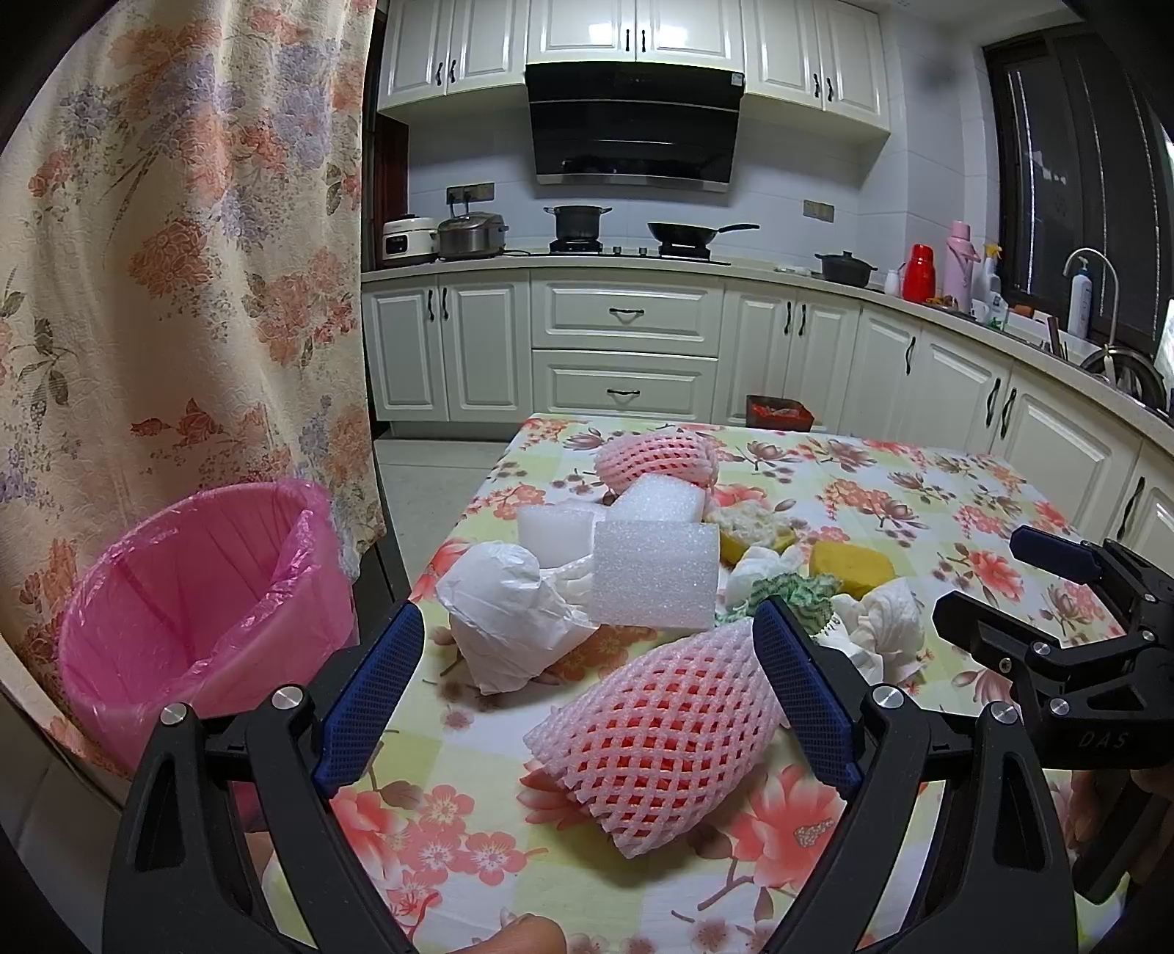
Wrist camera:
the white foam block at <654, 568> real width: 6.0 centimeters
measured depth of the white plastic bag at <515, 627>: 22.7 centimeters
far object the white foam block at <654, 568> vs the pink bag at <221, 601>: the pink bag
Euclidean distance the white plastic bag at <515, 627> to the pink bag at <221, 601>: 30.7 centimeters
